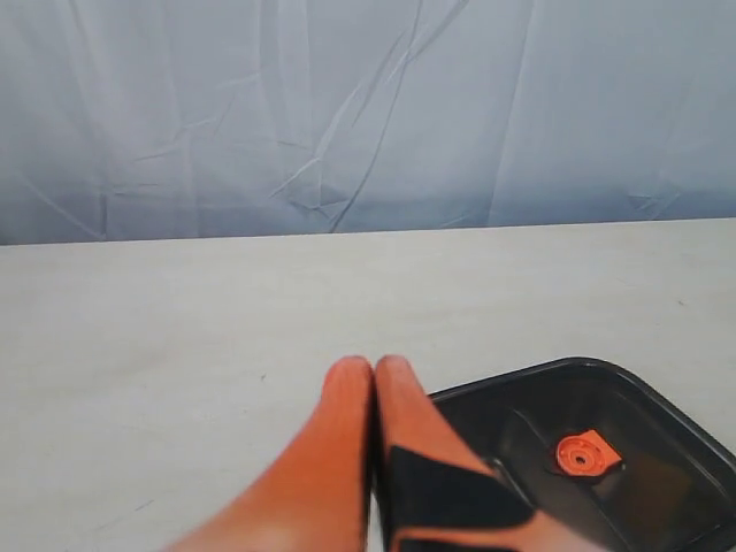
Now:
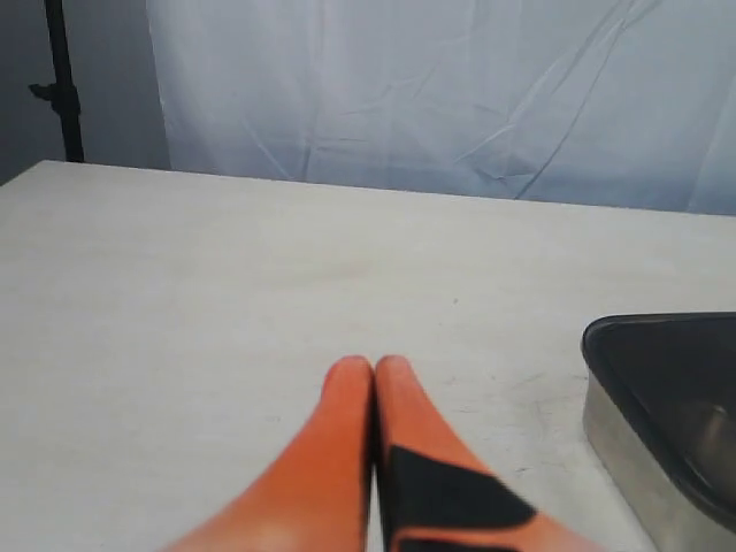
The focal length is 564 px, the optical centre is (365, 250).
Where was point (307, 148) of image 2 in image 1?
[103, 197]
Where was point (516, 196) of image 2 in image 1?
[332, 226]
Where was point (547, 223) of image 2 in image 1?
[360, 259]
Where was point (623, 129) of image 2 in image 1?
[424, 153]
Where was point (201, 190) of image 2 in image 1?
out of view
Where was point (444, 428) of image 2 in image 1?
on the gripper
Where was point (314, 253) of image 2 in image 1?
[106, 340]
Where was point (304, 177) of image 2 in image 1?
[104, 227]
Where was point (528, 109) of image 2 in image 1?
[332, 141]
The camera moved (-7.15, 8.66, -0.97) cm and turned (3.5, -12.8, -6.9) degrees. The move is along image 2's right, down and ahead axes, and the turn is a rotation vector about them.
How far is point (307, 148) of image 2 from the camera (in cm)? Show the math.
In image 1: (103, 197)
Lens distortion: small
Without the rotation = (103, 197) rotated by (-3.5, 12.8, 6.9) degrees = (250, 213)
Parallax in y = 213 − 148 = 65 px
Pixels from centre = 213 − 250 = -37 px
Depth = (focal length × move down − pixels from centre × move ahead) ÷ parallax = (564 × 8.66 − (-37) × (-0.97)) ÷ 65 = (4884.24 − 35.89) ÷ 65 = 4848.35 ÷ 65 = 74.6 cm
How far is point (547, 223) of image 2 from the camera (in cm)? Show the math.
In image 1: (360, 259)
Lens distortion: small
Without the rotation = (360, 259) rotated by (-3.5, 12.8, 6.9) degrees = (485, 301)
Parallax in y = 301 − 223 = 78 px
Pixels from centre = 301 − 250 = 51 px
Depth = (focal length × move down − pixels from centre × move ahead) ÷ parallax = (564 × 8.66 − 51 × (-0.97)) ÷ 78 = (4884.24 − (-49.47)) ÷ 78 = 4933.71 ÷ 78 = 63.3 cm
